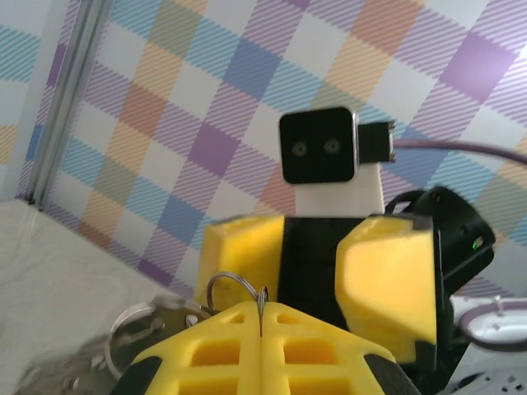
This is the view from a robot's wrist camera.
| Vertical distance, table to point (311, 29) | 0.581 m. |
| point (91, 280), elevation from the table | 0.000 m. |
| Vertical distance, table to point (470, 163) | 0.509 m. |
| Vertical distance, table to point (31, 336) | 0.000 m. |
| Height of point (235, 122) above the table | 0.367 m. |
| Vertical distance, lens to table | 0.444 m. |
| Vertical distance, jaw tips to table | 0.388 m. |
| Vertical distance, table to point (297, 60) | 0.523 m. |
